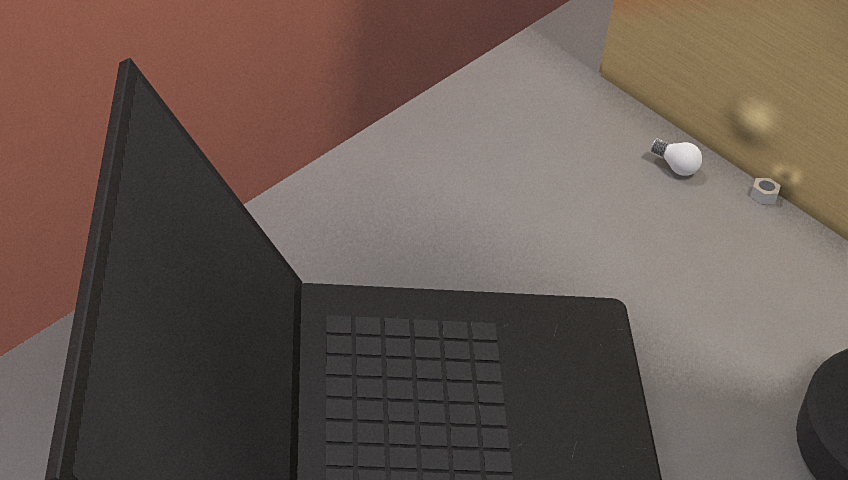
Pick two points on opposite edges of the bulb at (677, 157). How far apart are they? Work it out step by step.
Real size ~ 3.3 cm
Endpoints: (659, 155), (701, 161)
Size in the image = sqrt((701 - 659)**2 + (161 - 155)**2) = 42 px
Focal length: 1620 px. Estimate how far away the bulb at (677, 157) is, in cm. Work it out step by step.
Depth = focal length * real size / size in the image = 1620 * 3.3 / 42 = 127.3 cm
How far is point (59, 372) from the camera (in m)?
1.008
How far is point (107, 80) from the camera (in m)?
1.307
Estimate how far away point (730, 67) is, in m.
1.219
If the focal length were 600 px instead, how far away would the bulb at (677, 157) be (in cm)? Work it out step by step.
Depth = focal length * real size / size in the image = 600 * 3.3 / 42 = 47.1 cm
